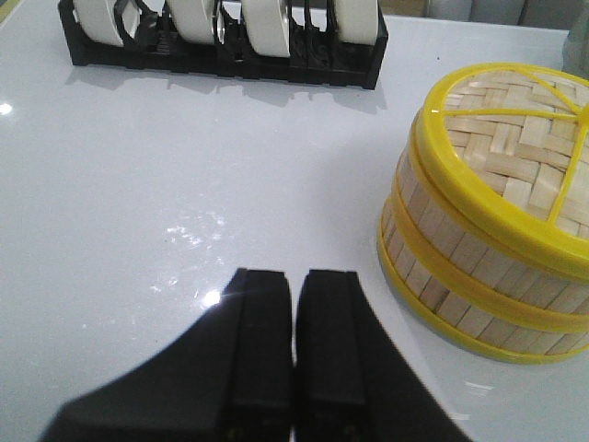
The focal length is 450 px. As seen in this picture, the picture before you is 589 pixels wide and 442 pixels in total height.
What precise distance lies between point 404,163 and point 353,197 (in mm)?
113

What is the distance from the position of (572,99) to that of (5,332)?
468 millimetres

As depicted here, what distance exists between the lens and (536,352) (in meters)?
0.358

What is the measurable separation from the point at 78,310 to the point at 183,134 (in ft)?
0.762

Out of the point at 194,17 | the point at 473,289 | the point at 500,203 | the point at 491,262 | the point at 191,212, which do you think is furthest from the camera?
the point at 194,17

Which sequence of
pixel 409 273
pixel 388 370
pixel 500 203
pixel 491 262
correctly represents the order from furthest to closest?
pixel 409 273 > pixel 491 262 > pixel 500 203 > pixel 388 370

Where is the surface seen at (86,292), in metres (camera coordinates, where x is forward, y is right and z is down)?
(0.375, -0.173, 0.076)

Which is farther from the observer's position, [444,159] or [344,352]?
[444,159]

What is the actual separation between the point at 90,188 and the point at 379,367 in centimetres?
43.3

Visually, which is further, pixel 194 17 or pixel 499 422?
pixel 194 17

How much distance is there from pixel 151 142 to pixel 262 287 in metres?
0.438

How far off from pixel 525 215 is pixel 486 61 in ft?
1.679

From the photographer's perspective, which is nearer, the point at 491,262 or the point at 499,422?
the point at 491,262

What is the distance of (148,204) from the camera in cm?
44.5

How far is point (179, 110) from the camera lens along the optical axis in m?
0.552

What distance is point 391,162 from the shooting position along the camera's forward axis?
0.528 metres

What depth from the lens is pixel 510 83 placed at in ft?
1.203

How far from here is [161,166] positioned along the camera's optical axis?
0.484 m

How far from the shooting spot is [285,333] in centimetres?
9.0

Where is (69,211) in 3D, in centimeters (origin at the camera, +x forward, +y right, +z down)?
(43.0, -21.3, 1.0)

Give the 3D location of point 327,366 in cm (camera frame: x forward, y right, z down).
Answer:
(8.0, 0.6, 2.9)

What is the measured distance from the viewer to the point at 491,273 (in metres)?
0.314

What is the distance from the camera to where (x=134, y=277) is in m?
0.389
